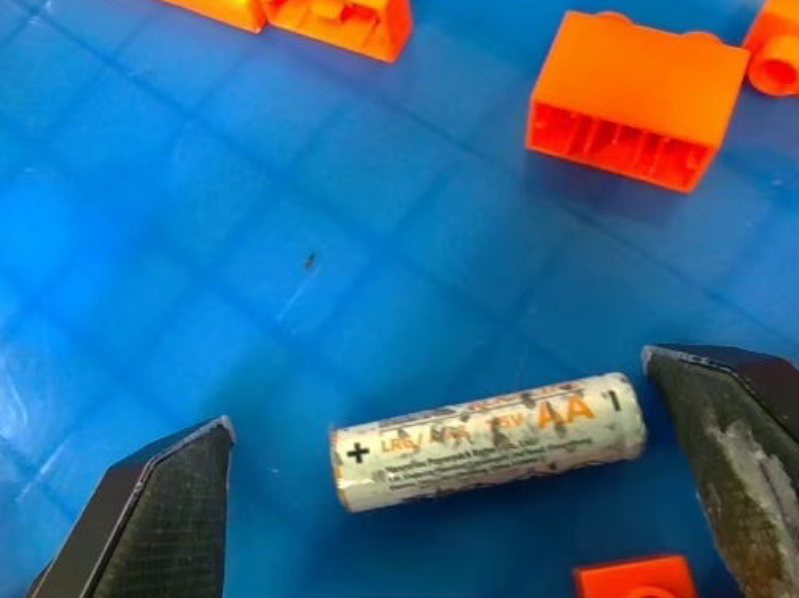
Q1. how wide the orange toy bricks at (x=626, y=99) is? Tell me briefly.
A1. About 3.1 cm across.

